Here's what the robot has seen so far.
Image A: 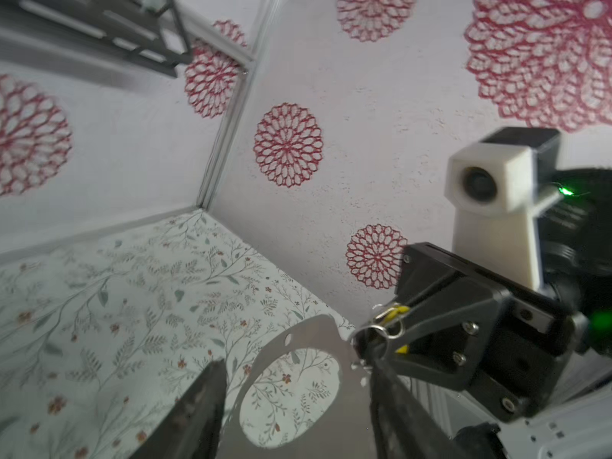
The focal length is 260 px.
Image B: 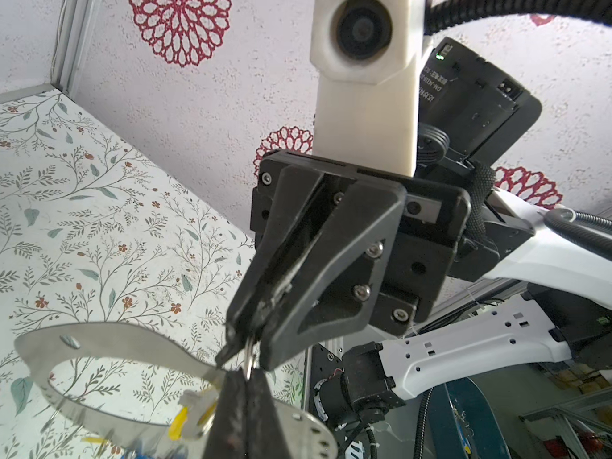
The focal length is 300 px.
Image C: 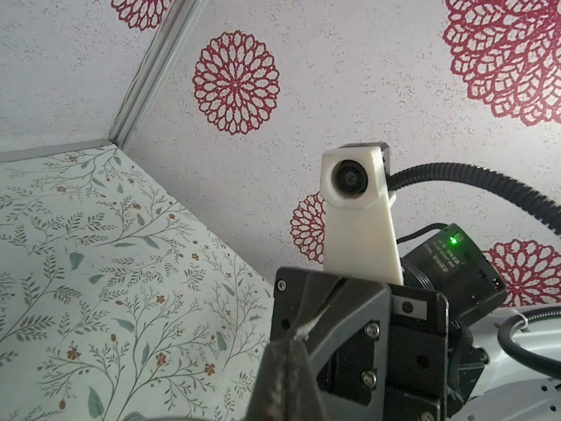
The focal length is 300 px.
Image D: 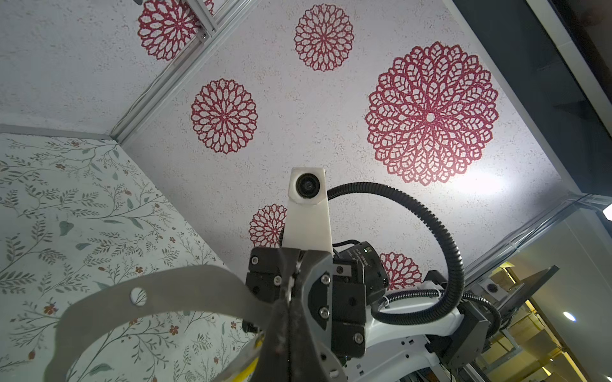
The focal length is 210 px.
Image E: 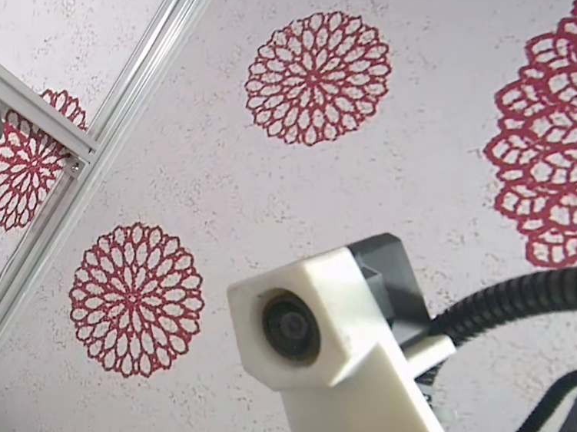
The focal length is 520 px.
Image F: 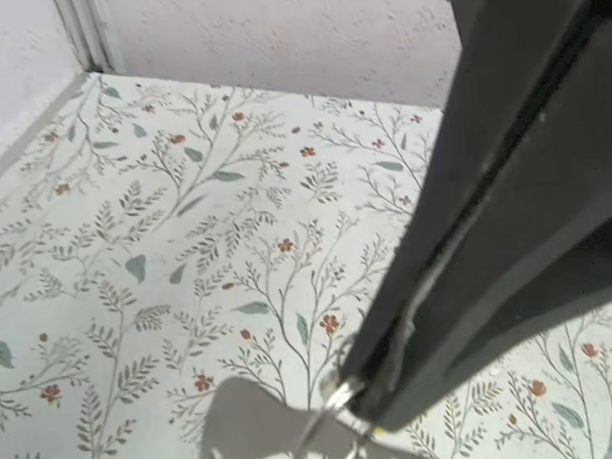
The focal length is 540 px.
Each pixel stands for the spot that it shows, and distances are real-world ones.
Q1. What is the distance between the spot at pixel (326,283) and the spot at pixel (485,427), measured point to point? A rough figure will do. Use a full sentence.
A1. The spot at pixel (326,283) and the spot at pixel (485,427) sit about 17 centimeters from each other.

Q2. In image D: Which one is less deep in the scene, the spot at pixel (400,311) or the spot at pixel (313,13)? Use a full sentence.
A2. Looking at the spot at pixel (400,311) and the spot at pixel (313,13), what sits nearer the lens is the spot at pixel (400,311).

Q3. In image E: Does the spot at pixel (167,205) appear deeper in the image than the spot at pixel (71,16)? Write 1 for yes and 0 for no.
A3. 1

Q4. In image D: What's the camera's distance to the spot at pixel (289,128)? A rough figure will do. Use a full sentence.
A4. Measured from the camera, the spot at pixel (289,128) is 66 centimeters away.

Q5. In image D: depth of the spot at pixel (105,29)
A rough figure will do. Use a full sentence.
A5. The estimated depth of the spot at pixel (105,29) from the camera is 43 centimeters.

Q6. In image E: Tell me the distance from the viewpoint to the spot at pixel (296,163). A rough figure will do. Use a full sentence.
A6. The camera is separated from the spot at pixel (296,163) by 73 centimeters.

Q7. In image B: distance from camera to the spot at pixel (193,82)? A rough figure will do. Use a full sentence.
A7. From the look of it, the spot at pixel (193,82) is 59 centimeters from the camera.

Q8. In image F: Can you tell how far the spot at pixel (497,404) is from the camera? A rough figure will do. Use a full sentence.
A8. The spot at pixel (497,404) appears at a camera distance of 40 centimeters.

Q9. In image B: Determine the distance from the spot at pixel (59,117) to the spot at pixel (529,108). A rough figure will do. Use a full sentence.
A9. The distance from the spot at pixel (59,117) to the spot at pixel (529,108) is 69 centimeters.

